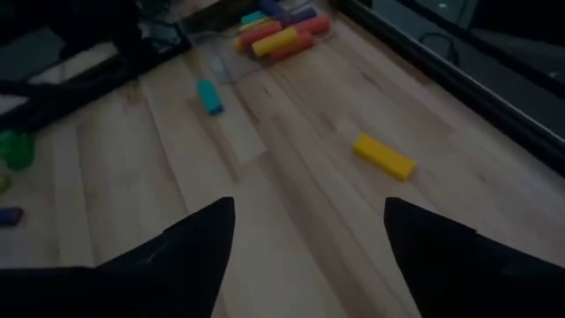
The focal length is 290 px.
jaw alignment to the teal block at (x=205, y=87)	Left by 5.7 inches, then up by 0.1 inches.
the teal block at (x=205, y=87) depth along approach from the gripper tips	15.6 inches.
